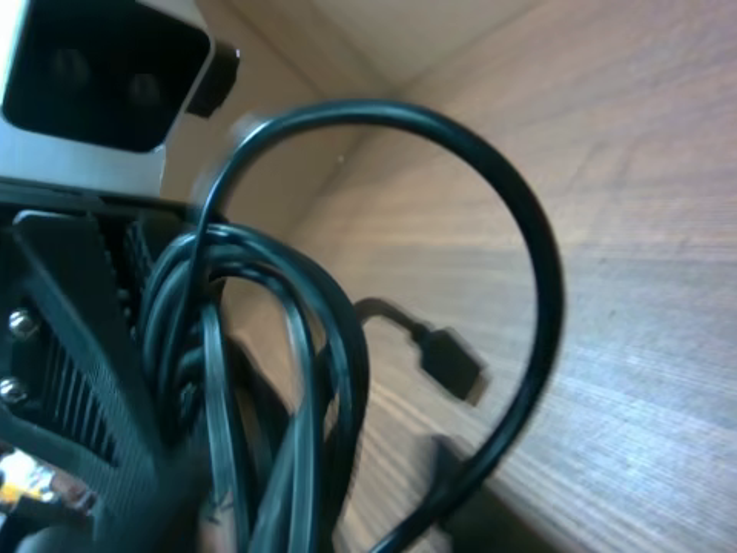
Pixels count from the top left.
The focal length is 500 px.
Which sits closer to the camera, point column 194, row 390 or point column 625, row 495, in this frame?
Point column 194, row 390
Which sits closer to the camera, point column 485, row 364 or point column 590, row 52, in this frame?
Point column 485, row 364
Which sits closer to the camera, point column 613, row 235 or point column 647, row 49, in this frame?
Point column 613, row 235
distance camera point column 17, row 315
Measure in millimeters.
117 mm
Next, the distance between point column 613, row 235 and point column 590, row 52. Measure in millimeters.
248 mm
